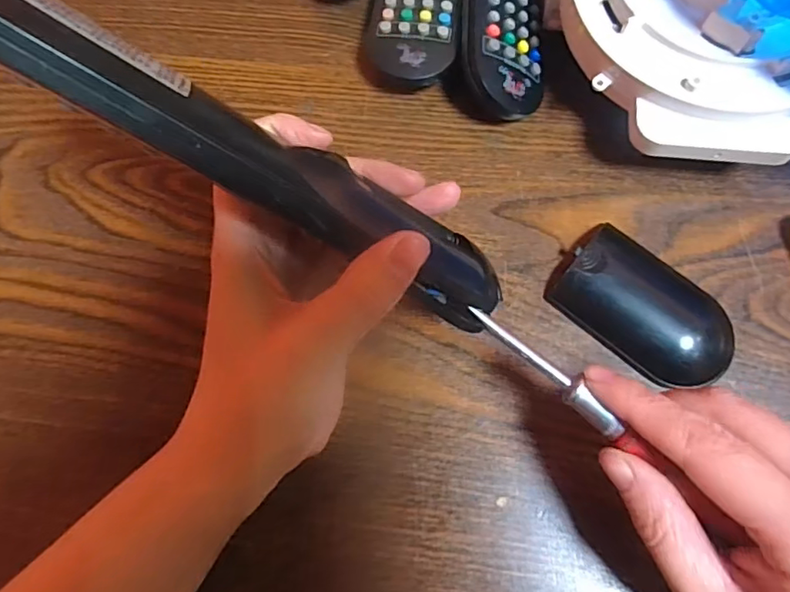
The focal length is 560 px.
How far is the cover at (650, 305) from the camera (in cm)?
25.6
